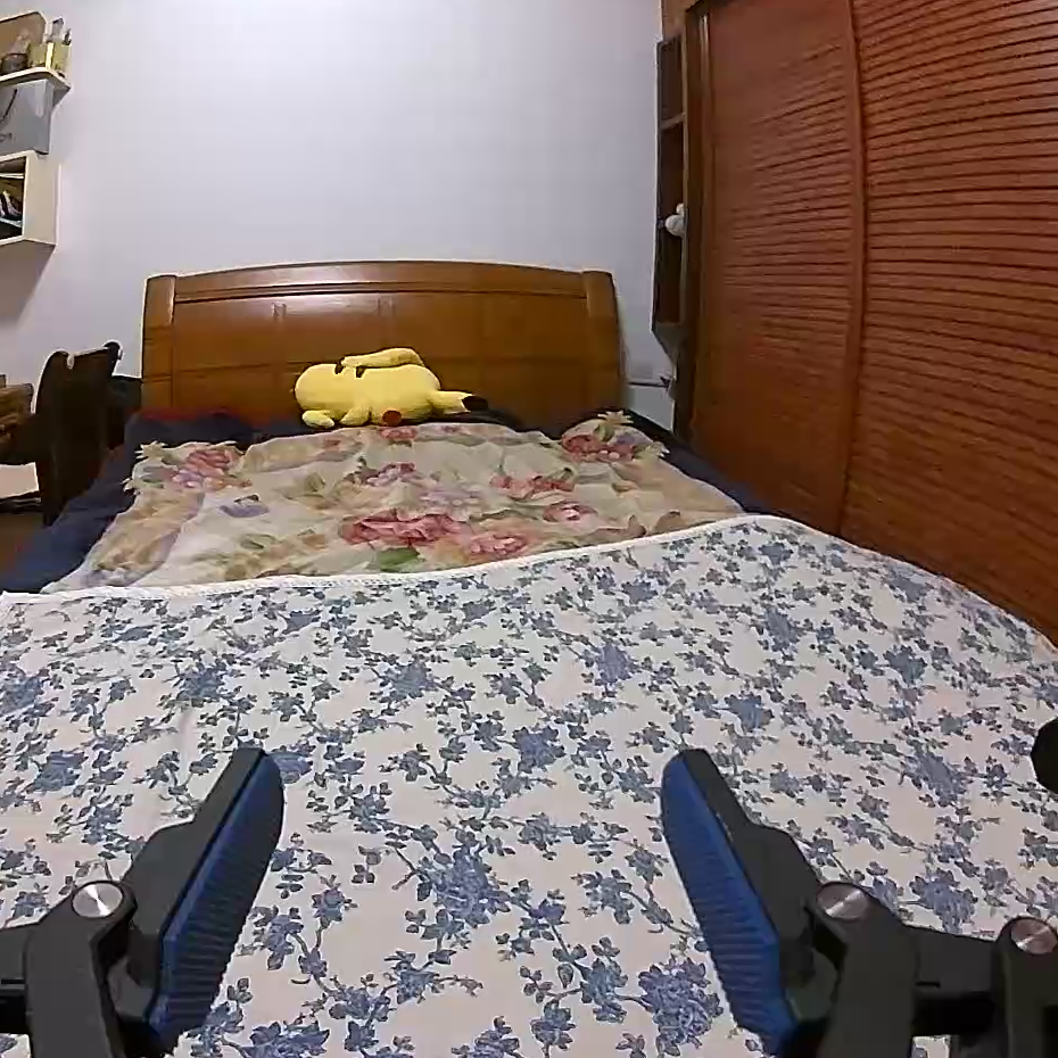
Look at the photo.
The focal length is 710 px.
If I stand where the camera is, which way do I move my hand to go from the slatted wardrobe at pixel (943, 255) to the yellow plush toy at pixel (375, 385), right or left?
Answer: left
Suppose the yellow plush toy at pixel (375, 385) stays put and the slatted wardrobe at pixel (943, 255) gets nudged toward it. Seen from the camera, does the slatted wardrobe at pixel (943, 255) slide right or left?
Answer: left
